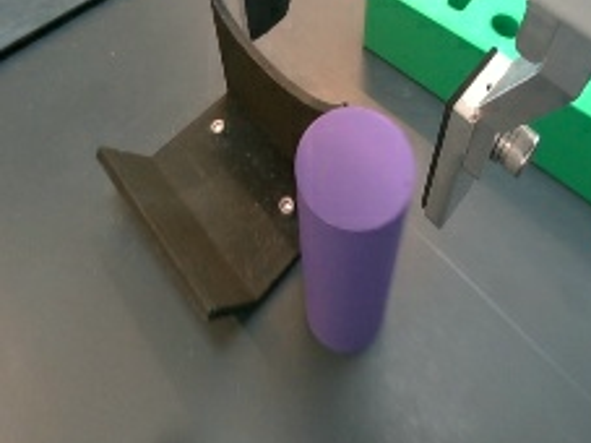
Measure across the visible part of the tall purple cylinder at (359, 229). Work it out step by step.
True size ≈ 4.3 cm
Edges: (300, 229), (402, 229)
Apparent size = 402 − 300 = 102 px
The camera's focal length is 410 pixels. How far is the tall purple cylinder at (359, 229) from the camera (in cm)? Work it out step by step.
Distance from the camera = focal length × true size ÷ apparent size = 410 × 4.3 ÷ 102 = 17.3 cm
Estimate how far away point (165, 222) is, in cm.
24.0
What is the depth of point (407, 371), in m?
0.228
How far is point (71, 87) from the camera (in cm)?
33.4
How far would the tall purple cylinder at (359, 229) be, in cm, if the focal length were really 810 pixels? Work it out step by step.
Distance from the camera = focal length × true size ÷ apparent size = 810 × 4.3 ÷ 102 = 34.1 cm
